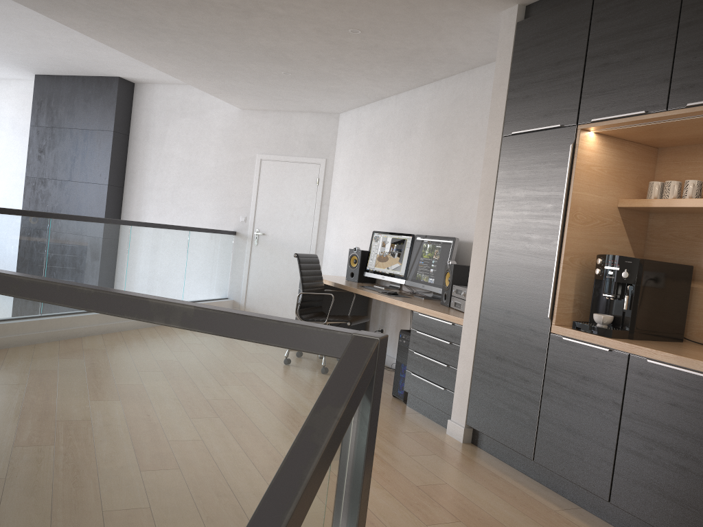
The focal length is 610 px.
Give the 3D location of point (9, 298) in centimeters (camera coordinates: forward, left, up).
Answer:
(140, 79, -8)

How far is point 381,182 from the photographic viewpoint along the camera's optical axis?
20.9ft

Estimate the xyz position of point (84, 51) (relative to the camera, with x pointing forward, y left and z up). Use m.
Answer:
(7.14, 3.13, 2.49)

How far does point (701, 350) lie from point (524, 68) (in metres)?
1.83

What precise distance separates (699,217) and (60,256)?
16.0 ft

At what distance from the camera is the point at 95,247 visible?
18.7 ft

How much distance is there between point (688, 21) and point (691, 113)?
0.41 m

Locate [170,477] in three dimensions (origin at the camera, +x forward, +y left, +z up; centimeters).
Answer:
(125, 37, -44)

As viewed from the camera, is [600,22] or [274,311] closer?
[600,22]

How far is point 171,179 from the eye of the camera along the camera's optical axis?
8.36 meters

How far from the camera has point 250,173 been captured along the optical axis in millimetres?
7948

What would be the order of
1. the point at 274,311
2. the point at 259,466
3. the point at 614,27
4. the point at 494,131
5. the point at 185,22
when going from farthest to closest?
the point at 274,311
the point at 185,22
the point at 494,131
the point at 614,27
the point at 259,466

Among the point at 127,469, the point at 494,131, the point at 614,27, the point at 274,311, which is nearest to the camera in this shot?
the point at 127,469

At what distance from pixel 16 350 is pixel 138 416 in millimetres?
361

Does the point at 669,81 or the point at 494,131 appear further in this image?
the point at 494,131

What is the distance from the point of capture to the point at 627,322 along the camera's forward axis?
2.94 meters

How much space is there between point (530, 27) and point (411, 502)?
2.71m

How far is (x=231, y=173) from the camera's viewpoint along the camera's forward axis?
804 centimetres

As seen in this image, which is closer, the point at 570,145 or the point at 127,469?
the point at 127,469

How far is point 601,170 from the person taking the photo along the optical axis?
3.23 meters

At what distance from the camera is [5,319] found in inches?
55.3

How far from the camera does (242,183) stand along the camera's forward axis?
7.99 metres

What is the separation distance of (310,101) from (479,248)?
3.92 metres
